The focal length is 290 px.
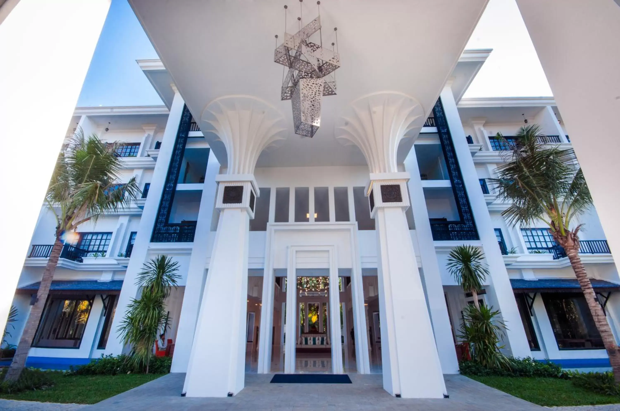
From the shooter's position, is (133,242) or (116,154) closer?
(116,154)

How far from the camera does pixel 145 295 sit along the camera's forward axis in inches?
309

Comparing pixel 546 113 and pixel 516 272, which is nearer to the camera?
pixel 516 272

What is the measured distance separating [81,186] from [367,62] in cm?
725

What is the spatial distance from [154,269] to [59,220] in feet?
8.76

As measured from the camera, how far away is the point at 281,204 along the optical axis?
12.1 meters

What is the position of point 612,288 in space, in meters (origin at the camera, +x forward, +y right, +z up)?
(9.82, 10.38, -2.86)

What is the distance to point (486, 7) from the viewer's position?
5.19 metres

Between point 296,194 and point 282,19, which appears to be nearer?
point 282,19

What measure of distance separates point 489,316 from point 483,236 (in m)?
2.74

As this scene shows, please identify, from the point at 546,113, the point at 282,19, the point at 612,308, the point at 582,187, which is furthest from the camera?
the point at 546,113

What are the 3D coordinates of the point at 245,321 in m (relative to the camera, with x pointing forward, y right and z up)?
(5.90, -1.32, -2.39)

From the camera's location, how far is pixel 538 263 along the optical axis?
10828mm

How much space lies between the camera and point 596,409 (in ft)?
14.6

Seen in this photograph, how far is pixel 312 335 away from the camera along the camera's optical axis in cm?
1590

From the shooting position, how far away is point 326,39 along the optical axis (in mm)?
5559

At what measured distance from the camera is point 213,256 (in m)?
5.99

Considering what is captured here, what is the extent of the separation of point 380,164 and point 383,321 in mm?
3492

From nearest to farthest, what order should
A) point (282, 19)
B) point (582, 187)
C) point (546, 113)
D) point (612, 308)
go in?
point (282, 19), point (582, 187), point (612, 308), point (546, 113)

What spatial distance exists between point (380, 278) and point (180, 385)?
4.90 m

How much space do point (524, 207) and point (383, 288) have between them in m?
4.71

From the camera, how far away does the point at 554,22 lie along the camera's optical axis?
2.25 metres

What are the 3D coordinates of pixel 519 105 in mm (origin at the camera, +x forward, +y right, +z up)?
(13258, 9679, 4632)
